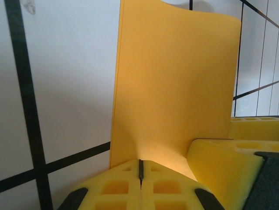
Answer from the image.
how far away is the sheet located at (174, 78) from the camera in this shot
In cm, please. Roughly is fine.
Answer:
10 cm
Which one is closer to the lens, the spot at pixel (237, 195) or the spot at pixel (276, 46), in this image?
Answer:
The spot at pixel (237, 195)
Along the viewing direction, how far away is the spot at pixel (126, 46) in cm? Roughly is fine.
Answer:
8 cm
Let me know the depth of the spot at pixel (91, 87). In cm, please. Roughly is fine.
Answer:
7 cm
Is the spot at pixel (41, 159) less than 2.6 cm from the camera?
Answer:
No
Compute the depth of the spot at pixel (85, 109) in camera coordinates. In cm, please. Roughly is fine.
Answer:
7 cm
